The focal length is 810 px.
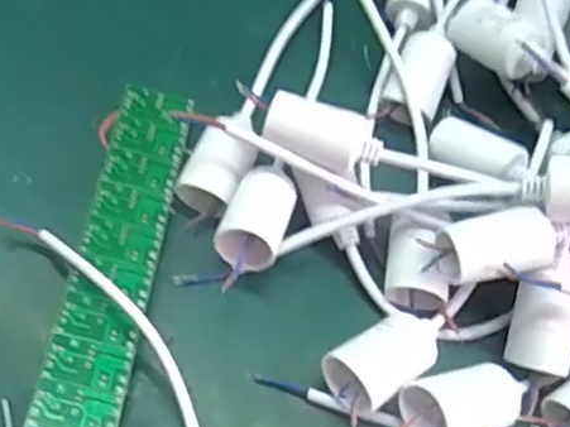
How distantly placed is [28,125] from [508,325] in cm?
26.1

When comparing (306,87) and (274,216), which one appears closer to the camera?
(274,216)

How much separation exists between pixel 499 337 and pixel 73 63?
0.27m

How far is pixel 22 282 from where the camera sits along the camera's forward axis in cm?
37.2

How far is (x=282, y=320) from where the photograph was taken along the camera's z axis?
379 mm

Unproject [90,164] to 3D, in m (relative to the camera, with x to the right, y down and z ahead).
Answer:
(-0.100, -0.025, 0.408)

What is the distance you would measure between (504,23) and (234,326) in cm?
20.3

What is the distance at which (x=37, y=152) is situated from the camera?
41.2cm

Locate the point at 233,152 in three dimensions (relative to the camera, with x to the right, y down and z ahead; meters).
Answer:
(-0.026, -0.030, 0.398)

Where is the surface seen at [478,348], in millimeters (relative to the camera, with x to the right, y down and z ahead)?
(89, 62, 382)

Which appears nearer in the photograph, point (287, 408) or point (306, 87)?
point (287, 408)

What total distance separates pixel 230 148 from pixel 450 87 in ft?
0.44

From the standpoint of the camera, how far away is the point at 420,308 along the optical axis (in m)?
0.38

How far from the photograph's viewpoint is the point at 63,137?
0.42m

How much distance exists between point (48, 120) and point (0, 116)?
2.5 cm

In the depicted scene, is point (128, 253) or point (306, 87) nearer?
point (128, 253)

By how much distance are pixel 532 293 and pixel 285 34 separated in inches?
7.77

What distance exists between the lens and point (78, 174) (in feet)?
1.33

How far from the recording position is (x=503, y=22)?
0.41 m

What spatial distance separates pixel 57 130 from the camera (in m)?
0.42

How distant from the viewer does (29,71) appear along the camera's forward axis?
17.31 inches
